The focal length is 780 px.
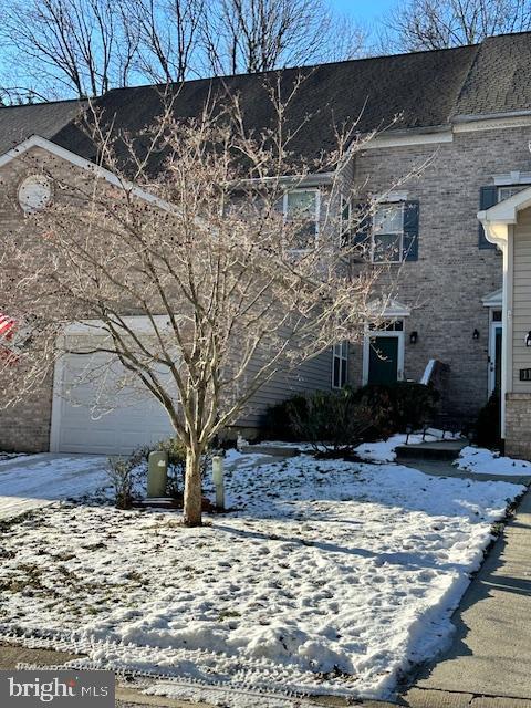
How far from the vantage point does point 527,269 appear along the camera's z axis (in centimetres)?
1296

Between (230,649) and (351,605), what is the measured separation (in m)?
1.08

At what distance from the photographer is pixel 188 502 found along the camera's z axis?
7.79 meters

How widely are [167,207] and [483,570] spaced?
184 inches

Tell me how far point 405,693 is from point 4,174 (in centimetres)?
1356

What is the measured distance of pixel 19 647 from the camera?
4688 mm

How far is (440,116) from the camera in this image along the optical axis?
60.5ft

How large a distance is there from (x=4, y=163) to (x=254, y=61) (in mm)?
16346

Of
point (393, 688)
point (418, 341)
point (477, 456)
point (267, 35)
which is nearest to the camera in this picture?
point (393, 688)

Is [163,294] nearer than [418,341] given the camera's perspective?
Yes

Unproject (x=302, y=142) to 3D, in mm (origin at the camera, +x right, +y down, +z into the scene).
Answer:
(908, -5188, 19062)

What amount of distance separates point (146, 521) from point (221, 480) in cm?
103

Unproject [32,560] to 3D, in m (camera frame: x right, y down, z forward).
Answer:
(-1.98, 1.75, 6.61)

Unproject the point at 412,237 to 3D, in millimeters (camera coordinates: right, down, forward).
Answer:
(3413, -2718, 18125)

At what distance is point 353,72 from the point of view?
2138 cm

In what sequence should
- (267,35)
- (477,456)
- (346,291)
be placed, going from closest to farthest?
(346,291)
(477,456)
(267,35)

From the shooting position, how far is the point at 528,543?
716cm

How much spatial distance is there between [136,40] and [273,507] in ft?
84.3

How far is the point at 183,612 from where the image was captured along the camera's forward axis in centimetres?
512

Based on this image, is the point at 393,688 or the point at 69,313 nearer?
the point at 393,688

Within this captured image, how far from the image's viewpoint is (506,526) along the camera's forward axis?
7.89 metres

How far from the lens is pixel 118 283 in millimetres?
7320

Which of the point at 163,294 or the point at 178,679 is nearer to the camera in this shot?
the point at 178,679
